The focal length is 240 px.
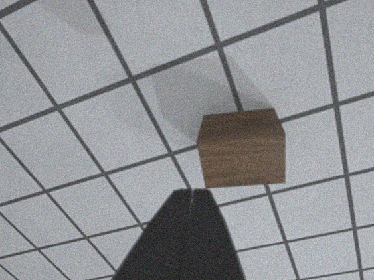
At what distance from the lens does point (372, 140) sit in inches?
5.16

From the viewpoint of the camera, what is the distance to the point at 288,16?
110 millimetres

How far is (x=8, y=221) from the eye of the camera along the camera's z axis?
0.22m

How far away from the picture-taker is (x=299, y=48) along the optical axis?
116 mm

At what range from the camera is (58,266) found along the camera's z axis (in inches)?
9.41

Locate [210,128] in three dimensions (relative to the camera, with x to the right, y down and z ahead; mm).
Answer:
(13, -6, 123)

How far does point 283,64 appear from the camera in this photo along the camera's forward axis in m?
0.12

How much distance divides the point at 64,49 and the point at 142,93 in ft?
0.15

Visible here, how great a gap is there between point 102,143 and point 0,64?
0.223 ft

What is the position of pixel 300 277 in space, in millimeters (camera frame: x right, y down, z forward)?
(100, 121, 200)

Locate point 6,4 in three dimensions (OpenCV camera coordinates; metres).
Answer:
(-0.089, -0.068, 0.132)

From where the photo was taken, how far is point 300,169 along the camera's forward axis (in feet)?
0.49

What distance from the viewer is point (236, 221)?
179 millimetres

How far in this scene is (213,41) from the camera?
122mm
